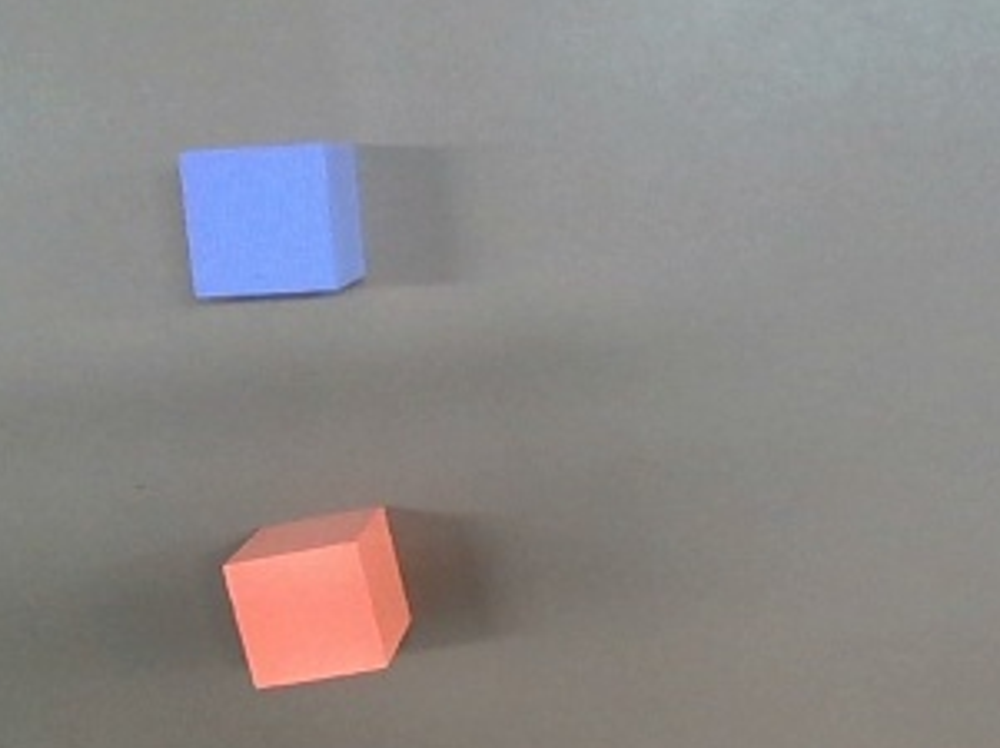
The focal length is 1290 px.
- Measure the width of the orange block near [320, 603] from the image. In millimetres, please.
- Close to 75 millimetres.
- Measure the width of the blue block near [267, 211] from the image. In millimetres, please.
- Close to 72 millimetres.
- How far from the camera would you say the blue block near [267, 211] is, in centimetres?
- 53.8 centimetres or so.
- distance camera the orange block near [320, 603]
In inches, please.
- I'd say 23.0 inches.
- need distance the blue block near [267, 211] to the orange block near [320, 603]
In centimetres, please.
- The distance is about 17.6 centimetres.
